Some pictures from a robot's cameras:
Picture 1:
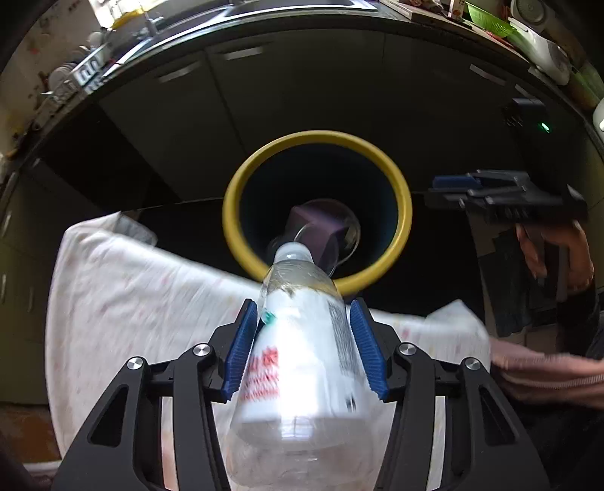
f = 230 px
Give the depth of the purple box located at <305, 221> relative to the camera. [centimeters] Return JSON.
{"estimate_cm": 34.7}
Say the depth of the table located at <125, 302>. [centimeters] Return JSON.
{"estimate_cm": 20.5}
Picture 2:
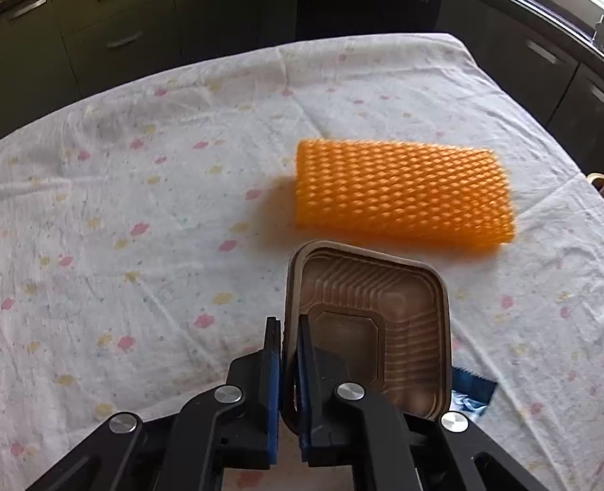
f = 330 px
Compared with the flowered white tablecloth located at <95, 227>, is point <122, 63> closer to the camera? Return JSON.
{"estimate": false}
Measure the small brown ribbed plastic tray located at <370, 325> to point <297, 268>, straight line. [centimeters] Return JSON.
{"estimate_cm": 3.8}
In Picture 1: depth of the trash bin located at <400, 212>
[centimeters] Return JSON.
{"estimate_cm": 27.2}
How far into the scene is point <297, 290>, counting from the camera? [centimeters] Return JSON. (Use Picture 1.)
{"estimate_cm": 11.2}
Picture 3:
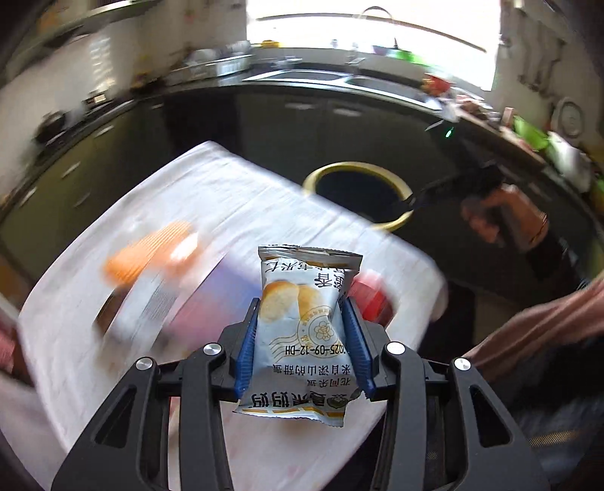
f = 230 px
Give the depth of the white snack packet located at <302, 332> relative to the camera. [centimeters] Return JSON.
{"estimate_cm": 9.7}
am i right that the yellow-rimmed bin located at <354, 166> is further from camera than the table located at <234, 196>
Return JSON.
{"estimate": true}
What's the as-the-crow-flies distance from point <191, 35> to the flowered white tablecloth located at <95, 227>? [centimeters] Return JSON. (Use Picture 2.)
{"estimate_cm": 133.9}
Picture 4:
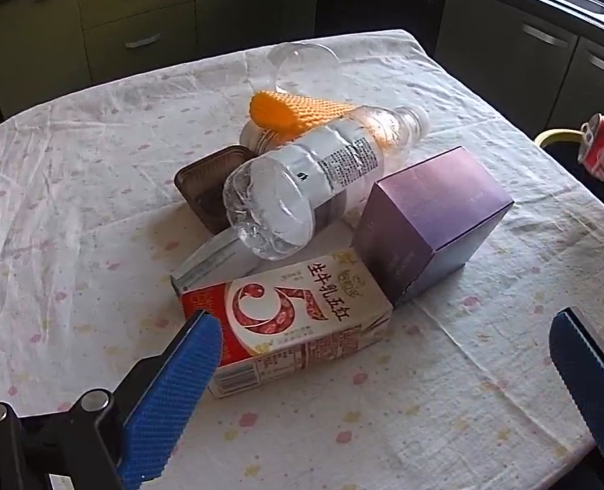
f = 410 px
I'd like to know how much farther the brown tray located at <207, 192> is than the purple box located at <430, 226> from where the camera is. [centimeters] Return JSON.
{"estimate_cm": 10.8}
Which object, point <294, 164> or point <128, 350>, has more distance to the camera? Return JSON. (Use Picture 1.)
{"estimate": "point <294, 164>"}
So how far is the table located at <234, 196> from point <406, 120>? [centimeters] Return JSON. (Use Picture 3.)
{"estimate_cm": 61.6}
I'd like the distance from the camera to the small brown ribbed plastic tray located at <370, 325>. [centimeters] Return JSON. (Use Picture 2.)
{"estimate_cm": 12.4}
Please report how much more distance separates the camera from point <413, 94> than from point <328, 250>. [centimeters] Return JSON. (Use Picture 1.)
{"estimate_cm": 12.6}
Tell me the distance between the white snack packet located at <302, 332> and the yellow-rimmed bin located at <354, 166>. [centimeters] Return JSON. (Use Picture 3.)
{"estimate_cm": 52.6}
